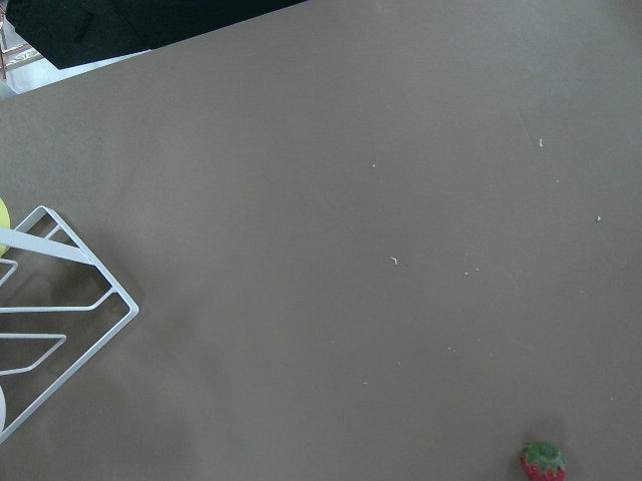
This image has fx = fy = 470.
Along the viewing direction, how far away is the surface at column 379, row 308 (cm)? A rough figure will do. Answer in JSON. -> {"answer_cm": 39}
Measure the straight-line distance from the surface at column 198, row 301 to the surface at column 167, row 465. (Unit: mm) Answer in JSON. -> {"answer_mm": 136}
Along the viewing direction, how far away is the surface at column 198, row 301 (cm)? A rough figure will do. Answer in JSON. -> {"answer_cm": 40}
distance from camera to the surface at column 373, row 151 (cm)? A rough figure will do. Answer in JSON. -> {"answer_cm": 42}
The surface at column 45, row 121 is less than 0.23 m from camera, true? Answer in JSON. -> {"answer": false}
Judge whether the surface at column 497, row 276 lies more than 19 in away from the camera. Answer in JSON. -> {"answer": false}
